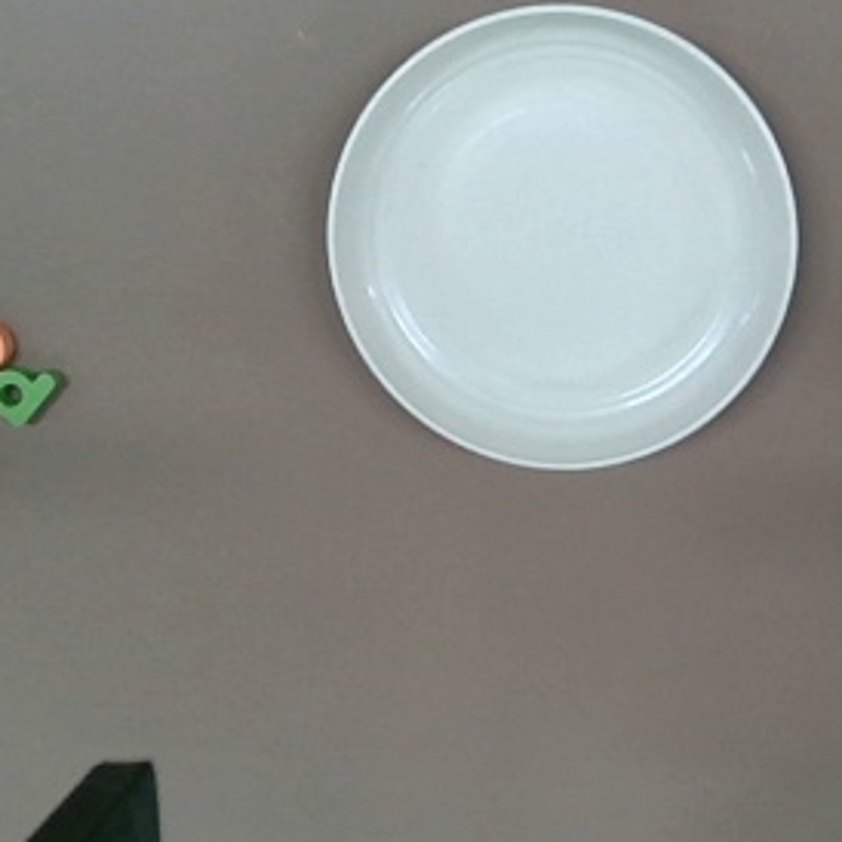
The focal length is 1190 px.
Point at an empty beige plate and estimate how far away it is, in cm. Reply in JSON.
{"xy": [560, 235], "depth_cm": 52.4}
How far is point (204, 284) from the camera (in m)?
0.540
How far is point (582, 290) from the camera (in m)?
0.530
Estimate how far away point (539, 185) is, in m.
0.518
